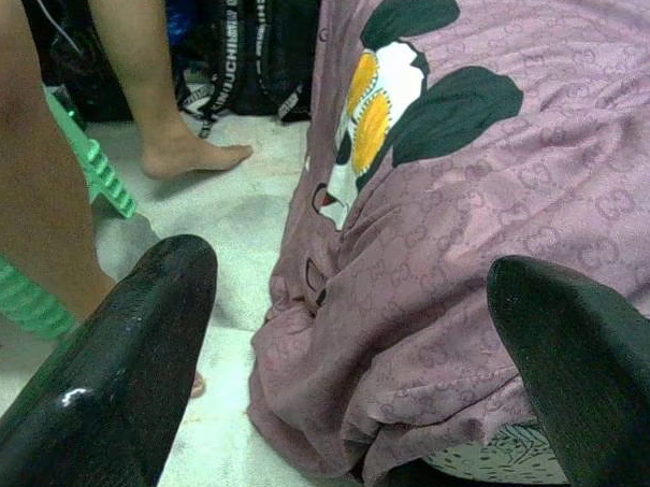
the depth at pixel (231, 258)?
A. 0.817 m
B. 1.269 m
A.
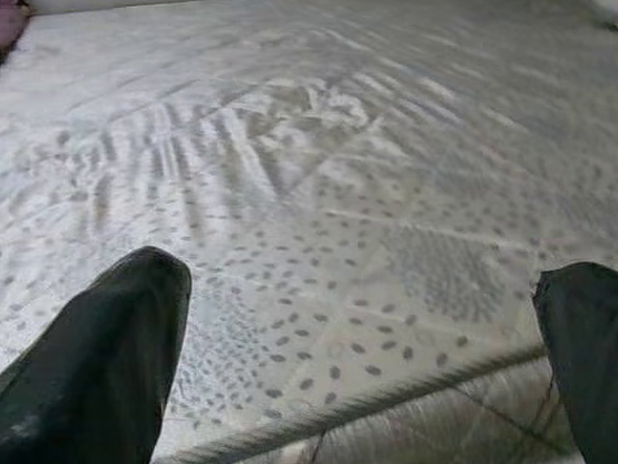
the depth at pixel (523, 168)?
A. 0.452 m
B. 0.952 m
A.
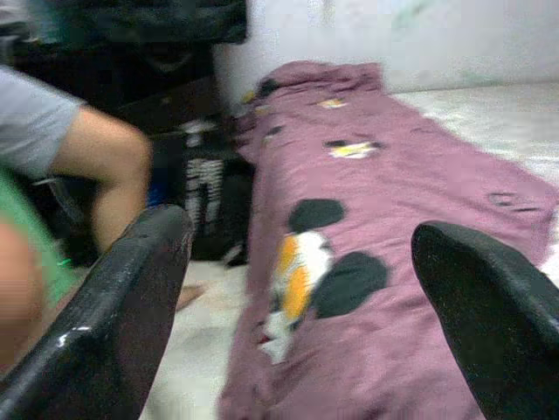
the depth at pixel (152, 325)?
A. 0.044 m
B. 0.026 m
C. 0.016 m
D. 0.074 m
D.
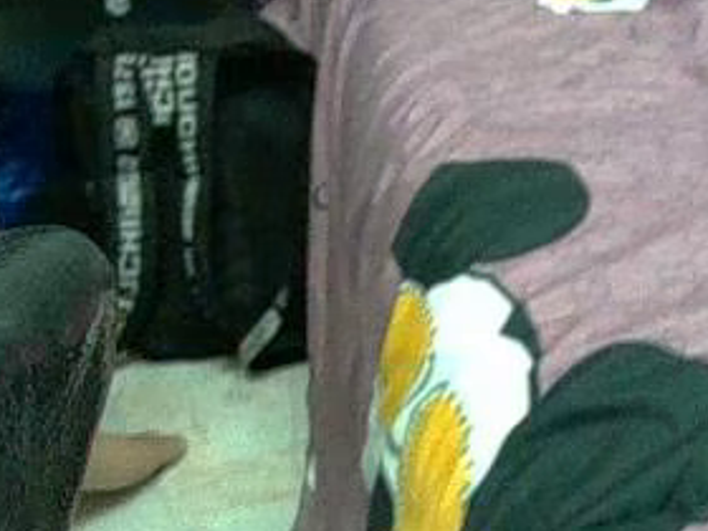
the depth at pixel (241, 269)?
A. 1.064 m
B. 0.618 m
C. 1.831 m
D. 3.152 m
A.
